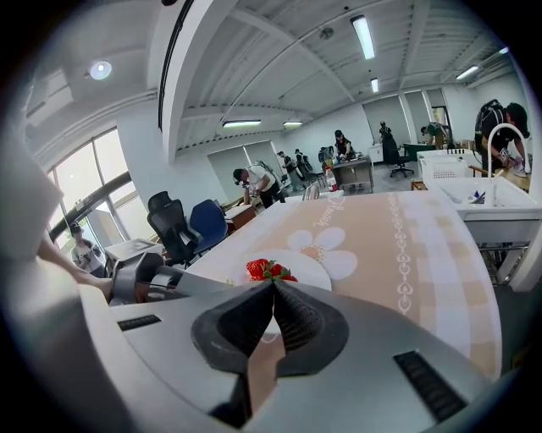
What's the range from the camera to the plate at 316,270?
192mm.
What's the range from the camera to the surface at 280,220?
431mm.
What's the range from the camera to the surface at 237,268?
281mm.
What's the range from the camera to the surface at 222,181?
4113mm.
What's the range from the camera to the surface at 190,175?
3387mm.
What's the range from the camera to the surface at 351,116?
3667mm.
